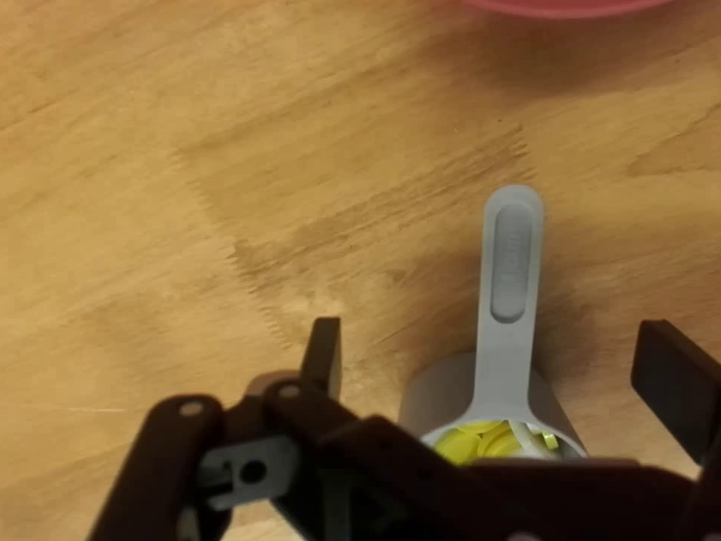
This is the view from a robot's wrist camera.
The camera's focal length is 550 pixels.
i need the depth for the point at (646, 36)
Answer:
I'd estimate 7.6 inches.
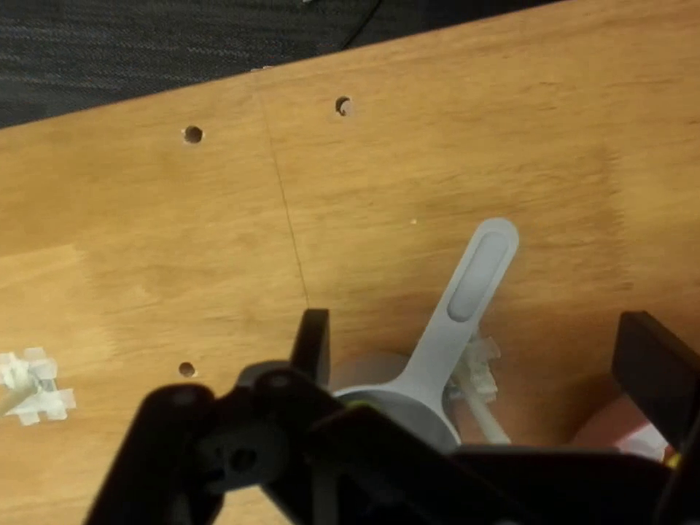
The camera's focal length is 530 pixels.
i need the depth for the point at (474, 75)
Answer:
I'd estimate 10.1 inches.
